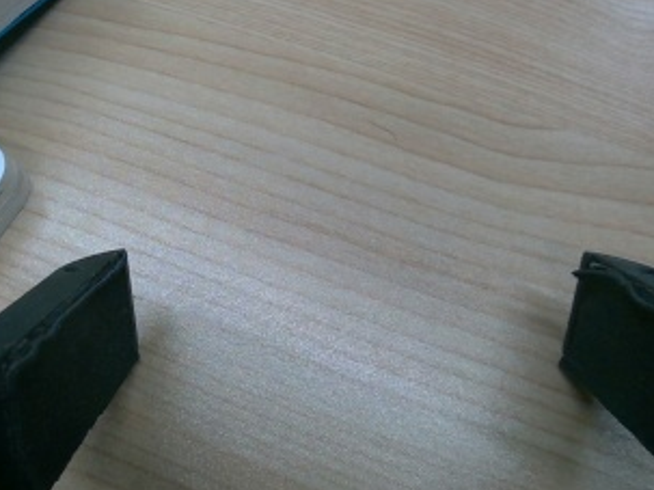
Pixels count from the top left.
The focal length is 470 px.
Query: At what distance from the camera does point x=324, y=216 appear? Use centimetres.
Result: Looking through the camera, point x=324, y=216 is about 11.1 cm away.
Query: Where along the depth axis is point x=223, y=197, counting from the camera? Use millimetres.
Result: The depth of point x=223, y=197 is 113 mm.
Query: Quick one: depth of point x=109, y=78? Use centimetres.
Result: Point x=109, y=78 lies at roughly 12.8 cm from the camera.
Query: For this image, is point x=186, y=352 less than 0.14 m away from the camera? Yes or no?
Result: Yes.
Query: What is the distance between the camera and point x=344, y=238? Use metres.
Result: In camera coordinates, point x=344, y=238 has a depth of 0.109 m.
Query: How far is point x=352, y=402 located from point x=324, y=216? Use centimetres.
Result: Going straight from point x=352, y=402 to point x=324, y=216 covers 4.2 cm.
